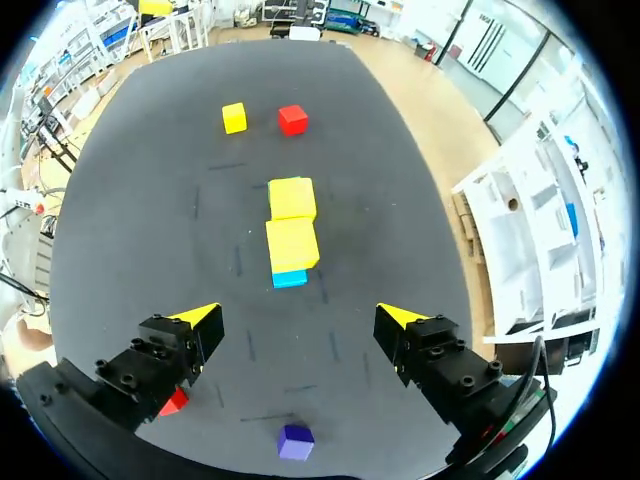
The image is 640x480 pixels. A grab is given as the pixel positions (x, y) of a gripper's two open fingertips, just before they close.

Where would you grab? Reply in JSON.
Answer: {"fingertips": [[218, 126], [251, 118]]}

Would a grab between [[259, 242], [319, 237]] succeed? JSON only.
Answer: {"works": true}

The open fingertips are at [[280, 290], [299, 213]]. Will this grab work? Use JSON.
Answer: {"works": false, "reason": "finger_hits_object"}

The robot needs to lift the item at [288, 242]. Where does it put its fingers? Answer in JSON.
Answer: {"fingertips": [[254, 234], [323, 233]]}

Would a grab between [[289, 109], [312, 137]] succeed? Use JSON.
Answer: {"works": true}

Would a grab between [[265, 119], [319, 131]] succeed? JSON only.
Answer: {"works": true}

